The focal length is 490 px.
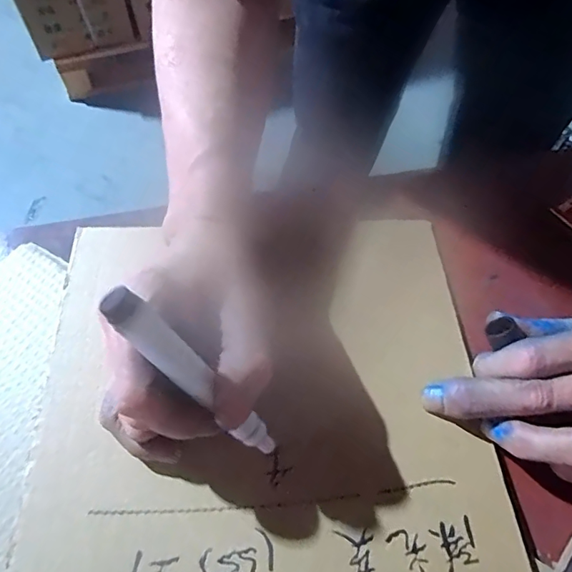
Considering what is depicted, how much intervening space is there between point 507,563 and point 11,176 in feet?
4.740

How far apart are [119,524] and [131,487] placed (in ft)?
0.056

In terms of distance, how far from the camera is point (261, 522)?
0.790 feet

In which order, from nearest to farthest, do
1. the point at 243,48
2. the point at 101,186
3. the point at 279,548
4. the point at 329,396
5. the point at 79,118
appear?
1. the point at 279,548
2. the point at 329,396
3. the point at 243,48
4. the point at 101,186
5. the point at 79,118

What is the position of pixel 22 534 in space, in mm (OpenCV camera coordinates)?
(-128, 121, 232)

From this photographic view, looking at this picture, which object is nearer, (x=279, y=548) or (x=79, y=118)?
(x=279, y=548)

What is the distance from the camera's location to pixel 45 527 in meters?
0.234

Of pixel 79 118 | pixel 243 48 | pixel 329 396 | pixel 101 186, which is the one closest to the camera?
pixel 329 396

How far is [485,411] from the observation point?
0.260 metres

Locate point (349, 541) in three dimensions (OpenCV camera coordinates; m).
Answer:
(0.031, 0.124, 0.238)

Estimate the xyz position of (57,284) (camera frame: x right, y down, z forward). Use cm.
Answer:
(-15.1, -0.1, 31.5)

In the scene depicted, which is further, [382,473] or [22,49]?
[22,49]

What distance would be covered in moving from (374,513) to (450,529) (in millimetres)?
38

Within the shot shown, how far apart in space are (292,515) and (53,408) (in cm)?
14.2

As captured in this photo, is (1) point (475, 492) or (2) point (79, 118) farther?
(2) point (79, 118)

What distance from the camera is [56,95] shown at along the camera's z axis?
56.94 inches

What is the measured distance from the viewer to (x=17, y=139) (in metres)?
1.369

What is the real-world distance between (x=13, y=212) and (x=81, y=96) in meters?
0.432

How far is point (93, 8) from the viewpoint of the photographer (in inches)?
49.06

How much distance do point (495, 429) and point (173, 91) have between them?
0.272m

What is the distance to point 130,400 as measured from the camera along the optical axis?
0.199 metres

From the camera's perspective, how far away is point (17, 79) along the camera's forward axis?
57.43 inches

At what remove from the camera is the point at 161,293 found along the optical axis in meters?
0.217
